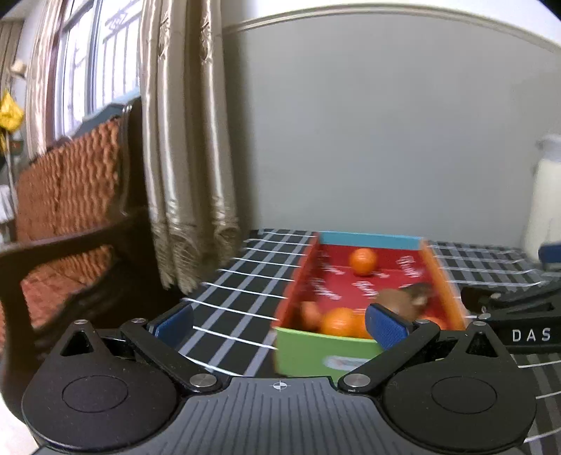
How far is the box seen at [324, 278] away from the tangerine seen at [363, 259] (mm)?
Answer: 63
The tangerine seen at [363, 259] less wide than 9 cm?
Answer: yes
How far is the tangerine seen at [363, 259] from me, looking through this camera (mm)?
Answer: 363
